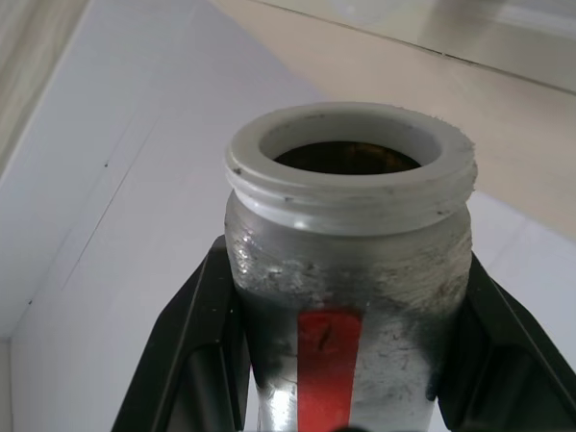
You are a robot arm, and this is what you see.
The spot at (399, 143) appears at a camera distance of 6.8 centimeters.
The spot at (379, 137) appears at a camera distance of 7.0 centimeters.
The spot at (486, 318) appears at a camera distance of 6.2 centimeters.
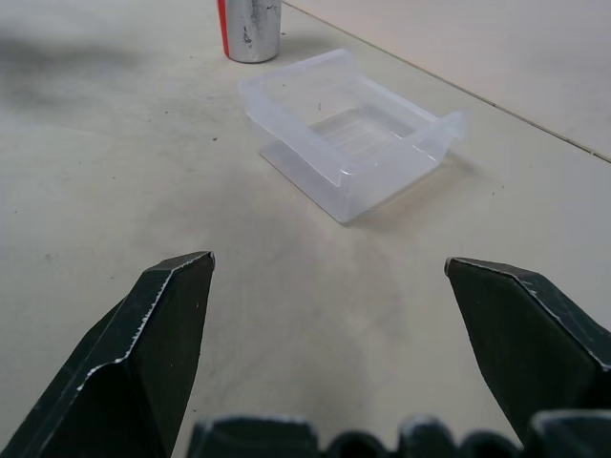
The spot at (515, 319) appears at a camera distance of 7.4 centimeters.
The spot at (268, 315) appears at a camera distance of 17.4 centimeters.
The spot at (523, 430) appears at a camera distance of 7.1 centimeters.
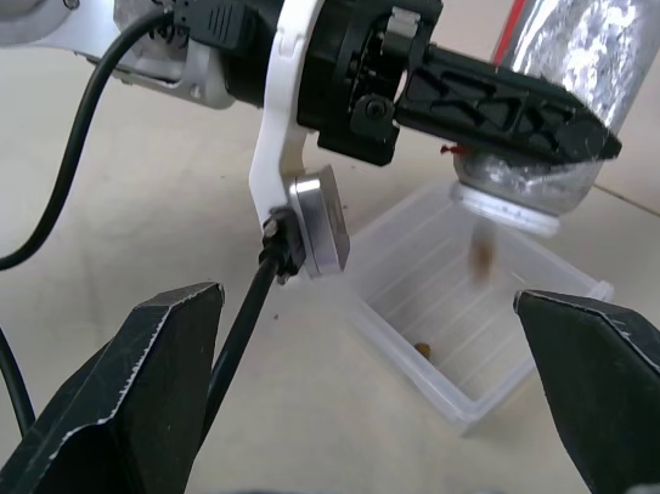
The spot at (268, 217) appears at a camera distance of 16.4 centimeters.
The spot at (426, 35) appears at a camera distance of 14.6 centimeters.
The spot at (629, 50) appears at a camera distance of 15.3 centimeters.
